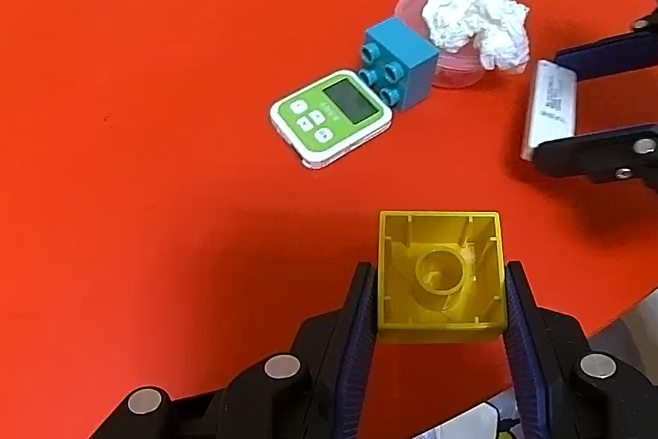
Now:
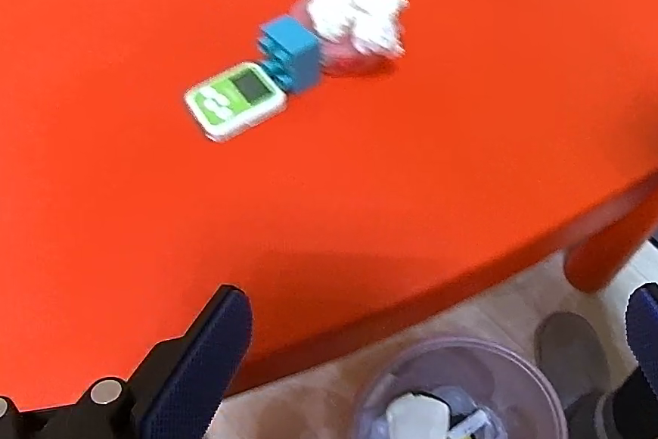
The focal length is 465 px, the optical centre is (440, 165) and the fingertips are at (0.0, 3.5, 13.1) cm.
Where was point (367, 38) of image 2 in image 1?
[495, 53]
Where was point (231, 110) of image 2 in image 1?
[330, 131]
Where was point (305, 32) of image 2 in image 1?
[420, 41]
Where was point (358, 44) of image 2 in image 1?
[485, 58]
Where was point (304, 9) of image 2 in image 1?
[416, 13]
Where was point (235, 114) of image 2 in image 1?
[335, 136]
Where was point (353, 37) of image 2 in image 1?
[480, 51]
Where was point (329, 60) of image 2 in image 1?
[439, 72]
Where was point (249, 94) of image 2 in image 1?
[350, 110]
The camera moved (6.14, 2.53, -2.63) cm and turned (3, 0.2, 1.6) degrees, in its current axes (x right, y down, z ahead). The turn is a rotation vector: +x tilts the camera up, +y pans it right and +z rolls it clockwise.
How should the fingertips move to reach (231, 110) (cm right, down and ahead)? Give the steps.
In image 1: (330, 131)
Lens distortion: too large to triangulate
Estimated depth ≈ 22.7 cm
Right of the camera ≈ -11.0 cm
Down from the camera ≈ -2.9 cm
Offset = (right, down, depth) - fingertips = (-11.0, -2.9, 22.7) - (0.0, 3.5, 13.1) = (-11.0, -6.4, 9.6) cm
Between the fingers? no
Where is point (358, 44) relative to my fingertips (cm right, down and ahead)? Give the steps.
In image 1: (485, 58)
Lens distortion: small
With the camera's turn undone = (485, 58) rotated by (-3, -0.2, -1.6) degrees = (480, 82)
Disparity in x = 480 - 358 = 122 px
Pixels from centre = 480 - 440 = 40 px
Depth = (focal length * move right - pixels from centre * move ahead) / disparity = (465 * 6.14 - 40 * (-2.63)) / 122 = (2855.1 - (-105.2)) / 122 = 2960.3 / 122 = 24.3 cm
Right of the camera ≈ -4.4 cm
Down from the camera ≈ -6.5 cm
Offset = (right, down, depth) - fingertips = (-4.4, -6.5, 24.3) - (0.0, 3.5, 13.1) = (-4.4, -10.0, 11.2) cm
Between the fingers? no
